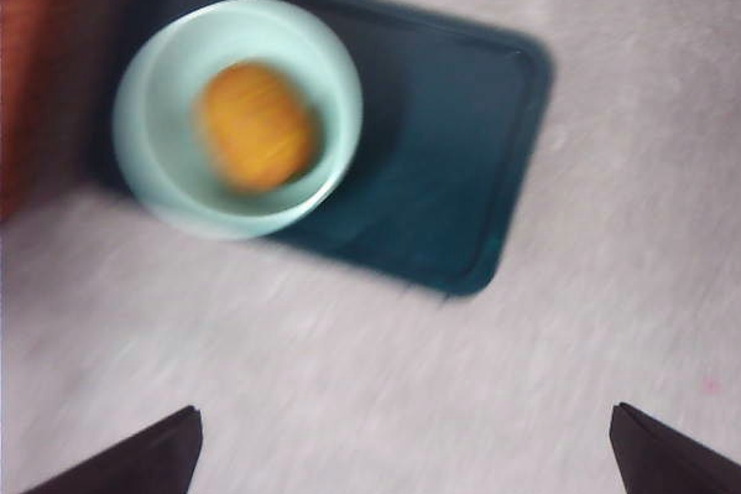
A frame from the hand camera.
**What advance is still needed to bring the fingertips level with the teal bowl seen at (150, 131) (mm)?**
Approx. 211 mm

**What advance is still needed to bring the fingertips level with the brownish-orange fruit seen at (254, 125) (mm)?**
Approx. 213 mm

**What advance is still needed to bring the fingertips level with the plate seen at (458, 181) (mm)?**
Approx. 234 mm

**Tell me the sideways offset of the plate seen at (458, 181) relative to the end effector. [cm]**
Right by 3.1 cm

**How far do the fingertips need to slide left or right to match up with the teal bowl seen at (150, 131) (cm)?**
Left by 13.9 cm

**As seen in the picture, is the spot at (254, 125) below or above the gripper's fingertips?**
Above

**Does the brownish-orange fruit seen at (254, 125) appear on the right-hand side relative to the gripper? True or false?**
False

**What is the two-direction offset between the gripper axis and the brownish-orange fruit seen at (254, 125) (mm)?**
Left by 83 mm; up by 45 mm

